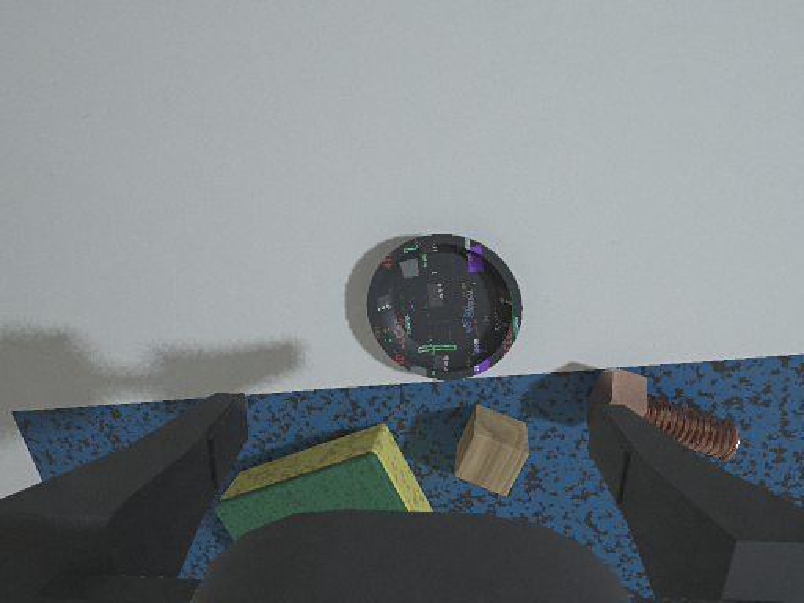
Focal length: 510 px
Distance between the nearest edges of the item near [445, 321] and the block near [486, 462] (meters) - 0.022 m
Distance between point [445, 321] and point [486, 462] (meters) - 0.074 m
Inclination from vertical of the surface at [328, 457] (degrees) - 1°
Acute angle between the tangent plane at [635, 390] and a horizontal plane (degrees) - 60°
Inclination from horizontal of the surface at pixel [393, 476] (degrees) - 88°
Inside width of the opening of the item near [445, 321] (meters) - 0.068 m
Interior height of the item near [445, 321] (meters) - 0.009 m
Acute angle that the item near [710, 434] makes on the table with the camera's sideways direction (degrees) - 16°
